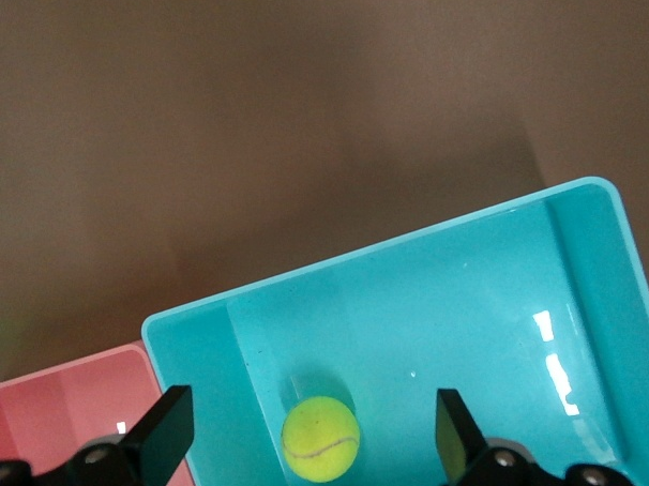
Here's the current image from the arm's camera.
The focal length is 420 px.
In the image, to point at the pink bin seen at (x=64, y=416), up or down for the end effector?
down
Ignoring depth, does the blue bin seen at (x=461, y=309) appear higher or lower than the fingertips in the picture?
Higher.
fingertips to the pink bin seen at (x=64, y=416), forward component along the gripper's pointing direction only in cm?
27.1
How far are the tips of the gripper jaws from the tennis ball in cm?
17.9
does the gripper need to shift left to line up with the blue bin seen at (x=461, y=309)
Nope.
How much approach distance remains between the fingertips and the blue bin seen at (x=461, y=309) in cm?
17.6
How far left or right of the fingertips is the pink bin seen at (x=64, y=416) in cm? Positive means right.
-29.3
